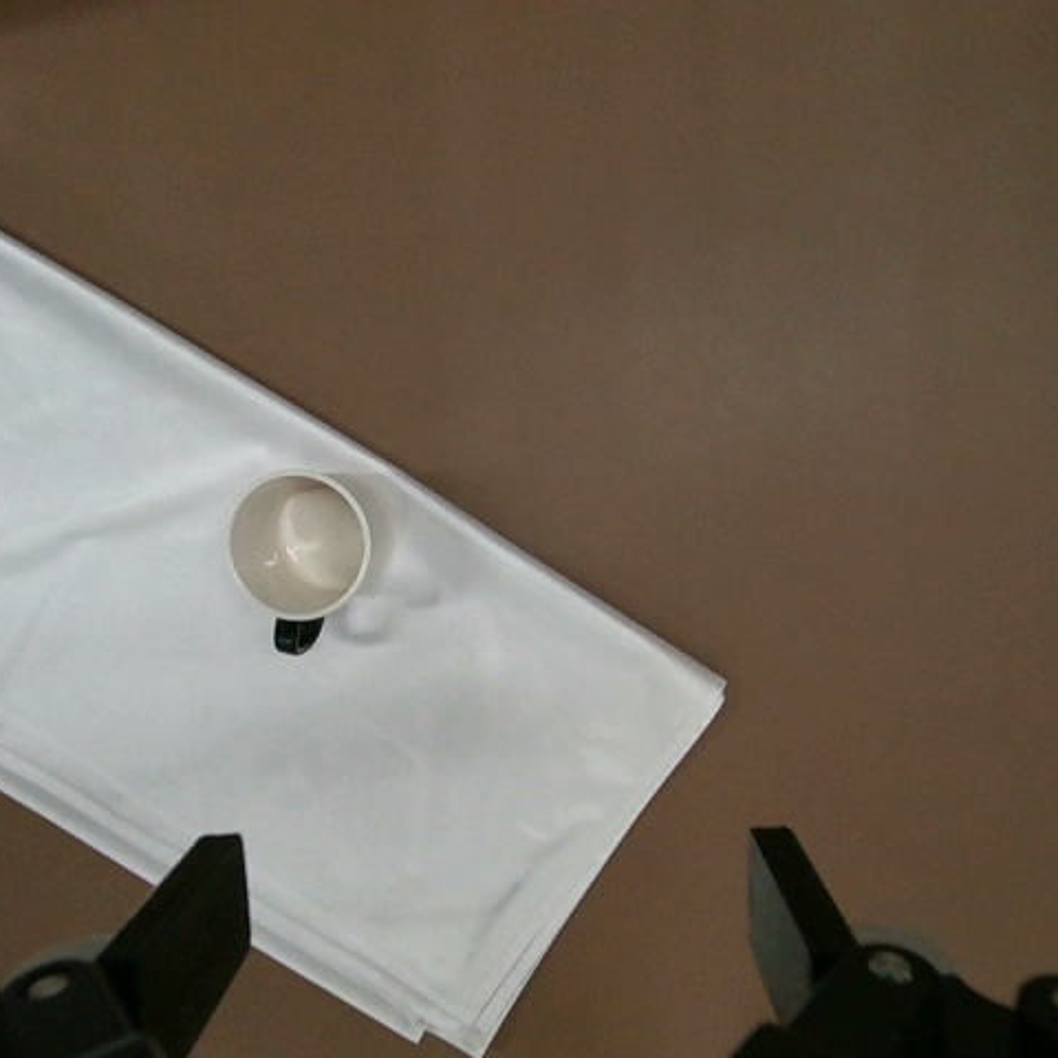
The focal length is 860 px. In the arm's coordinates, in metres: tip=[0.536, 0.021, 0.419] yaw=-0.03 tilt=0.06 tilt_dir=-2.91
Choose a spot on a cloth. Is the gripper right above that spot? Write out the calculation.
Cloth: at (430, 781)
Where the gripper would land: (564, 554)
Offset right in the image ≈ -0.086 m
Offset up in the image ≈ -0.145 m
Image right, in the arm's axes = (cos(yaw), sin(yaw)) = (cos(-0.03), sin(-0.03)) = (1.000, -0.030)
Image up, in the arm's axes = (-sin(yaw), cos(yaw)) = (0.030, 1.000)
Move = offset right · image right + offset up · image up = -0.086 · (1.000, -0.030) + (-0.145) · (0.030, 1.000) = (-0.090, -0.142) m
Target = tip + move = (0.536, 0.021) + (-0.090, -0.142) = (0.446, -0.121) m
Distance to move = √((-0.090)² + (-0.142)²) = 0.168 m
Lined up (within 0.02 m)? 0.168 ≥ 0.02, so no
